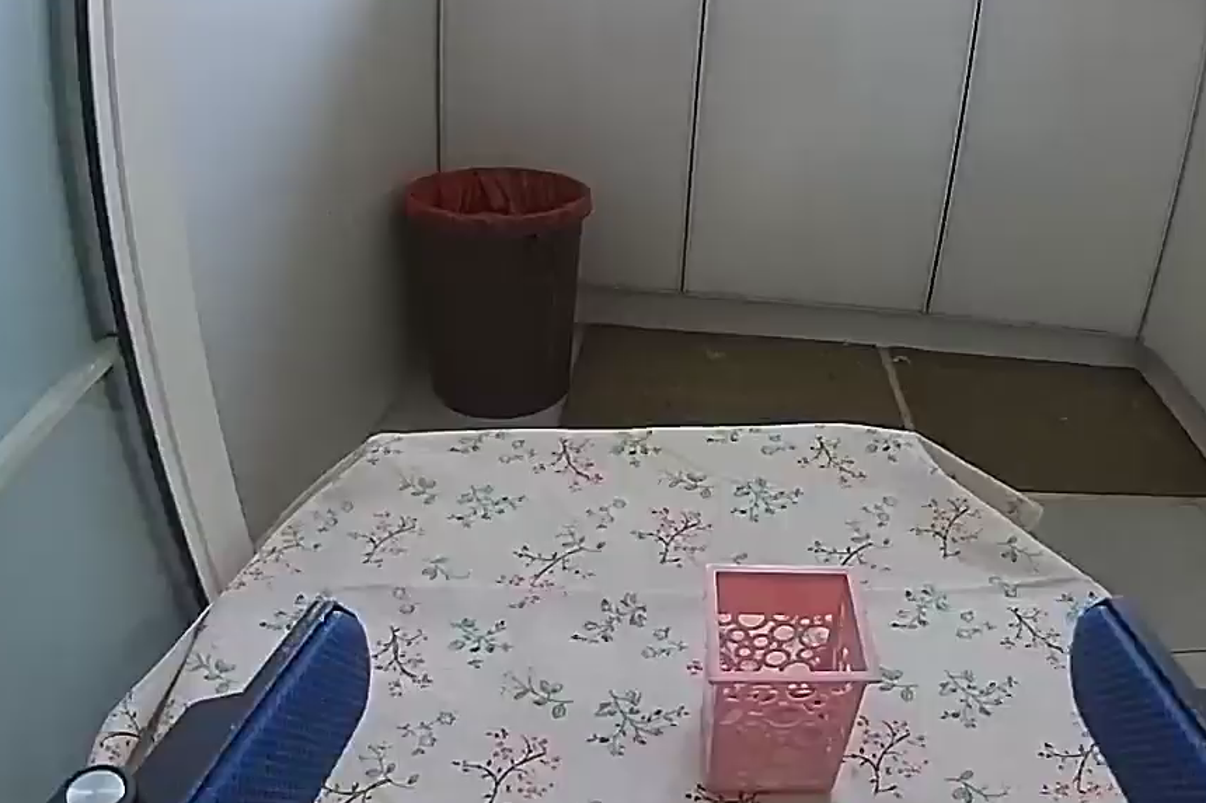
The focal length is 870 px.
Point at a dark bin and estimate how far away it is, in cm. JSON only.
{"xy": [487, 234], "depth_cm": 103.7}
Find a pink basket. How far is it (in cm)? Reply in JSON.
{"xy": [798, 728], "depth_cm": 38.8}
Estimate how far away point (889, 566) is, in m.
0.58
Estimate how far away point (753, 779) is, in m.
0.41
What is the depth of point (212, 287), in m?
0.68
